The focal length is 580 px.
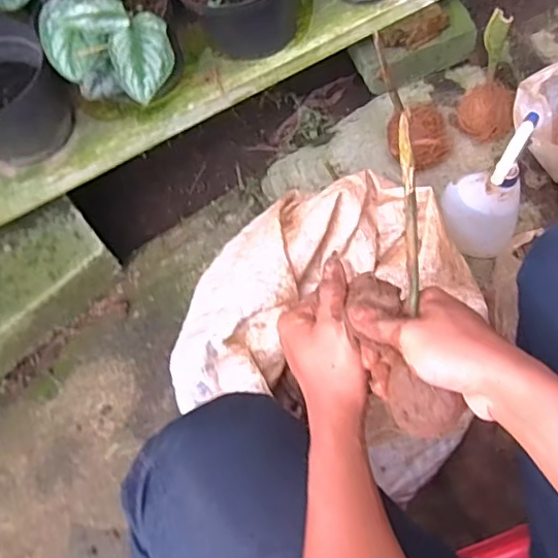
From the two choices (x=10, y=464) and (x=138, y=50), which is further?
(x=10, y=464)

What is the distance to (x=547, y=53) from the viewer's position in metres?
0.944

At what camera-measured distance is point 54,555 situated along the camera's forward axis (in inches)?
32.94

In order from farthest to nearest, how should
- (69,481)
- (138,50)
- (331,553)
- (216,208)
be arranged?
(216,208) → (69,481) → (138,50) → (331,553)

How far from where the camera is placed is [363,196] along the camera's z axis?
0.765m

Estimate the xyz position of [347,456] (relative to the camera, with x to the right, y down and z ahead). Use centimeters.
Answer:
(5.5, 13.2, 45.0)

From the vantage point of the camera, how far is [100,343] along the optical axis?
93.0cm

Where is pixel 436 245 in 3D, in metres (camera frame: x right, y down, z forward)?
(0.210, -0.045, 0.737)

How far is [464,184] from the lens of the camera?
720mm

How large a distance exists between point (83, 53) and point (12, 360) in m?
0.460

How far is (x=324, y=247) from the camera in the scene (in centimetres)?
77.0

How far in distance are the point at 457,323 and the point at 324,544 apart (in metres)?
0.178

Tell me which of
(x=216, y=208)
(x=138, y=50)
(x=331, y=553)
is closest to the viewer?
(x=331, y=553)

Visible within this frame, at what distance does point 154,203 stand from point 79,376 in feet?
1.072

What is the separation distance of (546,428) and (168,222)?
862 mm

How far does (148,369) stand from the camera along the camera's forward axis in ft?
2.961

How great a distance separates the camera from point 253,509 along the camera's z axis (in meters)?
0.479

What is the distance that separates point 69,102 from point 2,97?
7.9cm

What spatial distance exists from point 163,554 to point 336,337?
219 mm

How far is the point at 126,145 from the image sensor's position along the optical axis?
868 millimetres

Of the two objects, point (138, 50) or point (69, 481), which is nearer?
point (138, 50)

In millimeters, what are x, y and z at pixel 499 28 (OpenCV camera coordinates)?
(288, -330, 690)
